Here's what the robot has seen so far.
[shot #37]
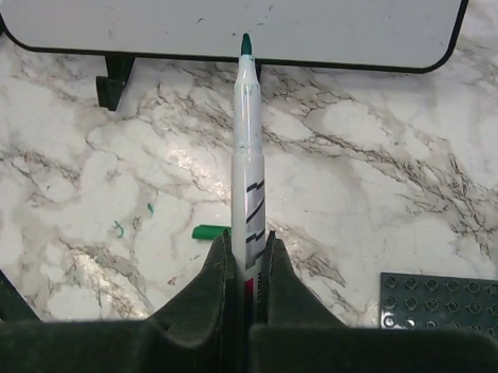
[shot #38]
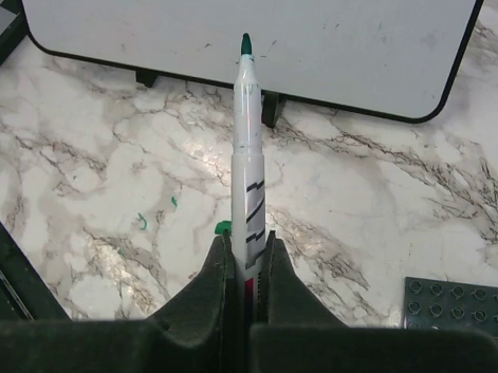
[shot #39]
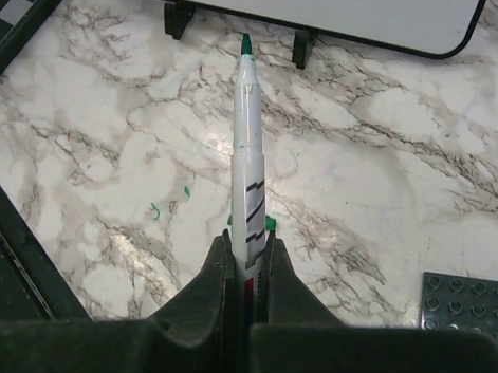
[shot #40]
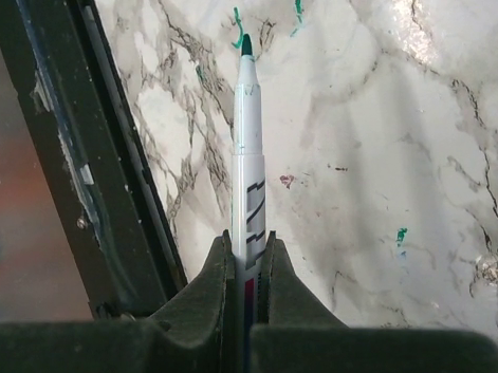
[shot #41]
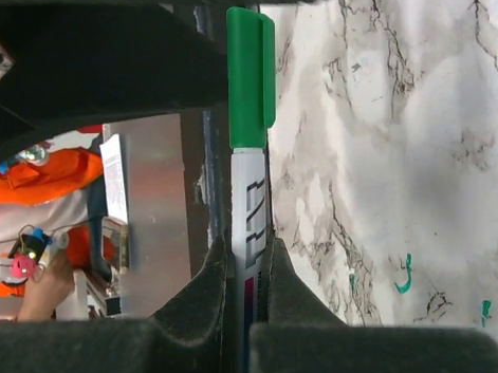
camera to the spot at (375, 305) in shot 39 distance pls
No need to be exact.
Close to 32 cm.
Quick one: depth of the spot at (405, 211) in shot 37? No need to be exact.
It's about 36 cm away.
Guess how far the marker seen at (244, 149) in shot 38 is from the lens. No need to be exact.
I'd estimate 12 cm.
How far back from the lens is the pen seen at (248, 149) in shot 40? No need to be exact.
Its depth is about 12 cm.
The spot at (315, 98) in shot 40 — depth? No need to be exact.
18 cm, roughly.
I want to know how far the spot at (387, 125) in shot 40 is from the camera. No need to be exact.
About 16 cm.
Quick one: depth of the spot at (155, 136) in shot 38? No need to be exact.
Roughly 44 cm.
